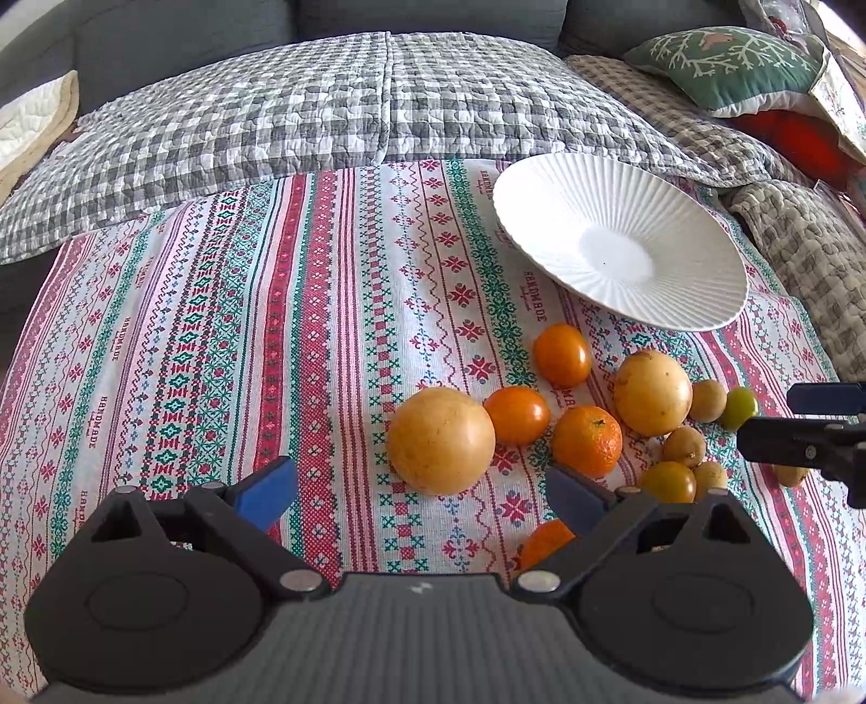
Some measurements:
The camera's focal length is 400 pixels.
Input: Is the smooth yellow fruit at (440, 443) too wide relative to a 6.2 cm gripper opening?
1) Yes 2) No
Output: 2
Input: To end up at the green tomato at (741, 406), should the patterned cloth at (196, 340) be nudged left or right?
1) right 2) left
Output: 1
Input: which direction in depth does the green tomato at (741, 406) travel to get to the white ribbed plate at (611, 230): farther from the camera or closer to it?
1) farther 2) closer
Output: 1
